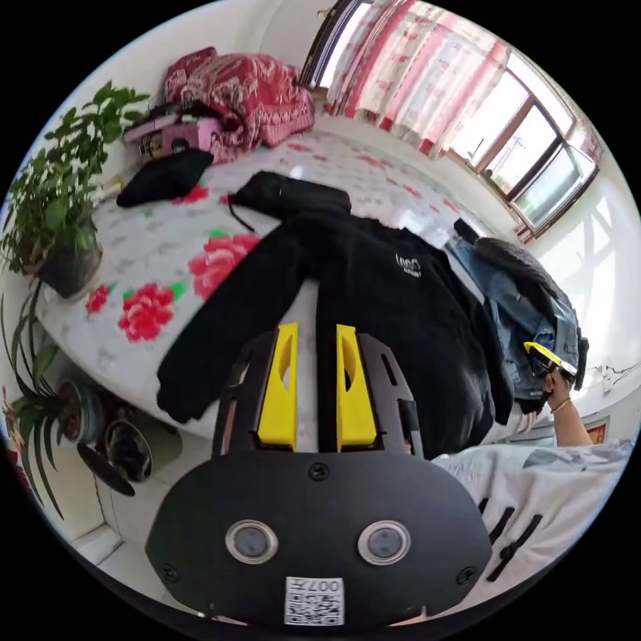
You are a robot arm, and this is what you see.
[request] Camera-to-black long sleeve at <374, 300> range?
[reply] 366 mm or so.
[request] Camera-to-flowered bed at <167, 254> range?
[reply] 309 mm or so.
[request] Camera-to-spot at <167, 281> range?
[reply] 287 mm or so.
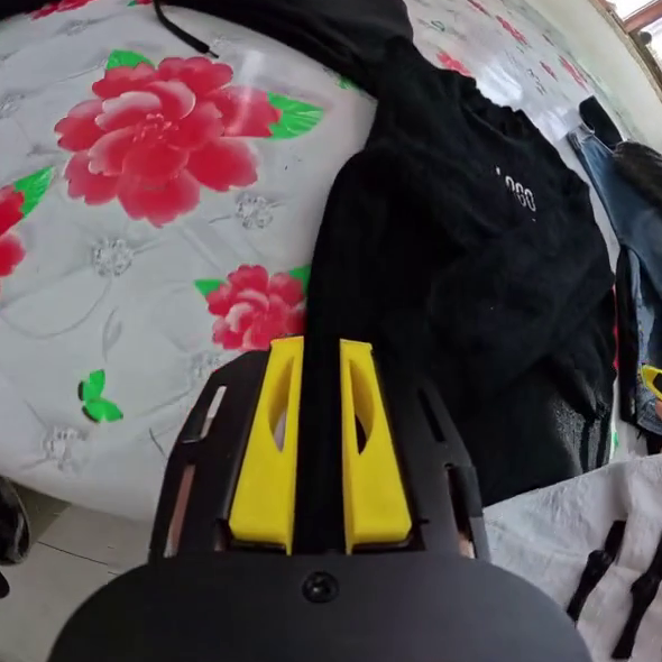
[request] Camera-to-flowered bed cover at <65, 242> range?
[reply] 177 mm or so.
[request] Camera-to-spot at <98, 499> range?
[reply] 163 mm or so.
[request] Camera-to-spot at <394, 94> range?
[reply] 268 mm or so.
